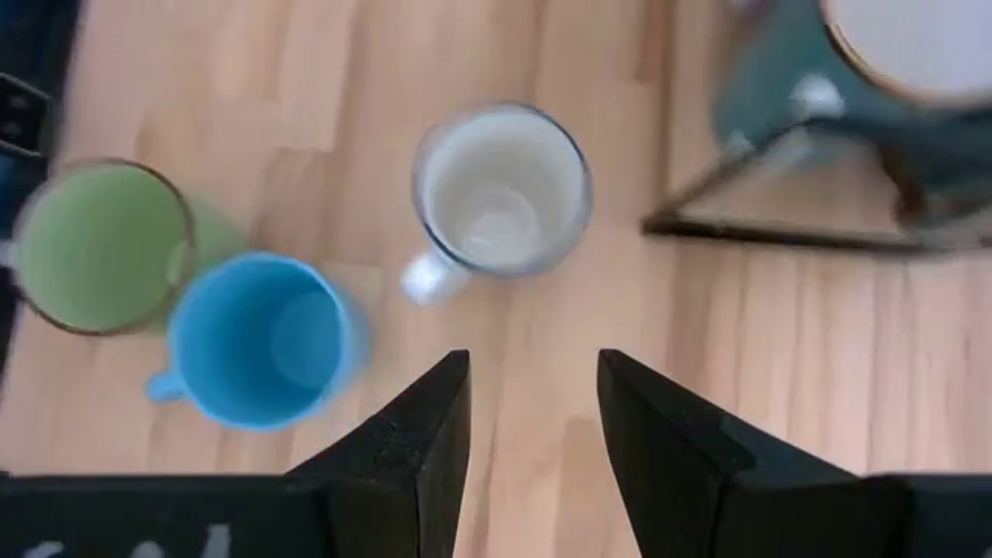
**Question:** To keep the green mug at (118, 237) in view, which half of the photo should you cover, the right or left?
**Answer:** right

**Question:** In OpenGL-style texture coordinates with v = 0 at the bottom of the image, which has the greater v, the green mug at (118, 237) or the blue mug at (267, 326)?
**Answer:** the green mug

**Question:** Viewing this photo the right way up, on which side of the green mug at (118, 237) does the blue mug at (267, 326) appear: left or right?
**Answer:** right

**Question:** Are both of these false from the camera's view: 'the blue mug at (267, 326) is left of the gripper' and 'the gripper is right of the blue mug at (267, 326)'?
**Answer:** no

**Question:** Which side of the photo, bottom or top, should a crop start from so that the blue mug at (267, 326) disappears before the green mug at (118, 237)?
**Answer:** bottom

